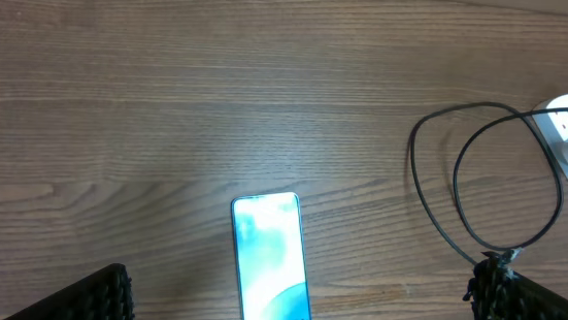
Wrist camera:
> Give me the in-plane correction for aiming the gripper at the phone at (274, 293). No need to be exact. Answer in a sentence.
The horizontal and vertical correction to target the phone at (274, 293) is 2 cm to the left and 22 cm down.
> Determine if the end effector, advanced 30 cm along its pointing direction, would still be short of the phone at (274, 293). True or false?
False
